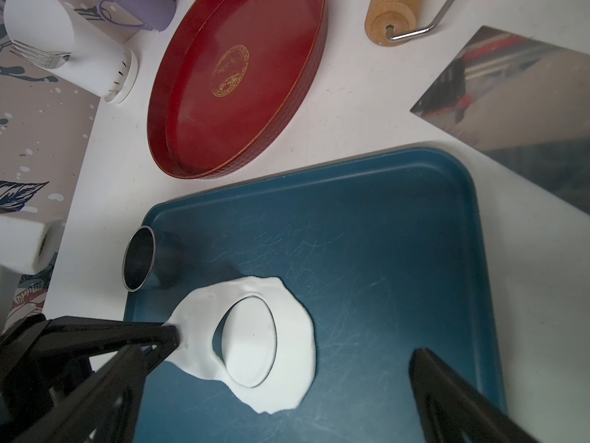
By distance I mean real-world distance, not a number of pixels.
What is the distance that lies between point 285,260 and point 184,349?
0.114 meters

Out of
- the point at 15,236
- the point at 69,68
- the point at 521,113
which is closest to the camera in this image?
the point at 15,236

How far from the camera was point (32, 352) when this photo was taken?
0.135 meters

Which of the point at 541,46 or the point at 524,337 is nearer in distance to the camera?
the point at 524,337

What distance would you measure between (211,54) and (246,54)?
0.271 feet

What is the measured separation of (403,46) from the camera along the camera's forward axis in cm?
21.2

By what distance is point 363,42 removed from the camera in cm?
23.4

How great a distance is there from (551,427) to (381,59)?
9.95 inches

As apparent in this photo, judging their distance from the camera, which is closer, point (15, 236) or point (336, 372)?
point (15, 236)

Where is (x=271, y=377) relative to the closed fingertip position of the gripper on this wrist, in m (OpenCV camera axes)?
(-0.017, 0.068, 0.105)

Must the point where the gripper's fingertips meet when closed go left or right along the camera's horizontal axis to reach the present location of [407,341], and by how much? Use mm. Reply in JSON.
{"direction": "right", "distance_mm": 74}

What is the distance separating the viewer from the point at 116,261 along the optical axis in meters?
0.389

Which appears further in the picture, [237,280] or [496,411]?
[237,280]

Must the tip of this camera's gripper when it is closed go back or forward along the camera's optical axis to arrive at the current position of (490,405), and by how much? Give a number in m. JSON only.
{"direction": "back", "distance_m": 0.034}

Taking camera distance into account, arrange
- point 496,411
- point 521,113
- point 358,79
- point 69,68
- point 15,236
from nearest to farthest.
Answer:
1. point 496,411
2. point 15,236
3. point 521,113
4. point 358,79
5. point 69,68

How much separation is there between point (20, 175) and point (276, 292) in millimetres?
690

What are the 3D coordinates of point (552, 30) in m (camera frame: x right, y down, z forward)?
(0.165, -0.114, 0.162)

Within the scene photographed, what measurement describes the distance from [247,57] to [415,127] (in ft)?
0.776

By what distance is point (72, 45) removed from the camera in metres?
0.419

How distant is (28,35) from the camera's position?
0.434 meters

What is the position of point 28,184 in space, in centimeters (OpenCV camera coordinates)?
(-60.5, -7.8, 54.2)

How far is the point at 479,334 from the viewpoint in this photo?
5.73 inches

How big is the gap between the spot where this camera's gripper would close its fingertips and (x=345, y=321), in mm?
99

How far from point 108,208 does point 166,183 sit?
6.95 inches

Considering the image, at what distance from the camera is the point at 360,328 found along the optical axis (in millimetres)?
178

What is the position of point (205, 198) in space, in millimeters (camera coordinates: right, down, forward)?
(-106, -26, 292)

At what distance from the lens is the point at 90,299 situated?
408 millimetres
